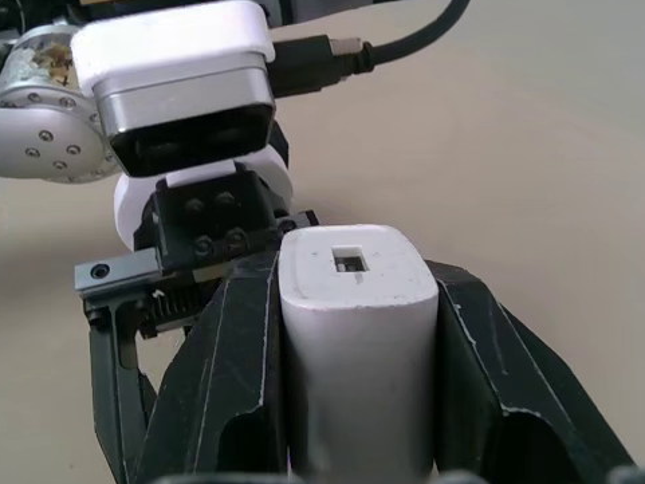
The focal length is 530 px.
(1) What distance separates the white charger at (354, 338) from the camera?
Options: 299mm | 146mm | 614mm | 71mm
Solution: 71mm
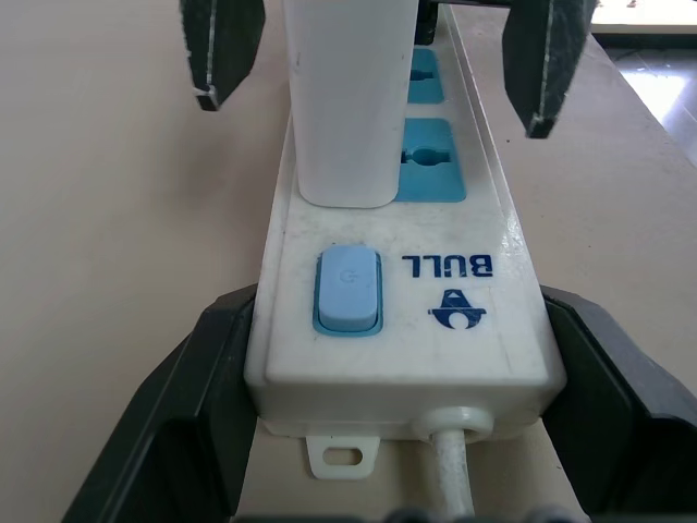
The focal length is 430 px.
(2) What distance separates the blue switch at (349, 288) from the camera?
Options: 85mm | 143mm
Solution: 85mm
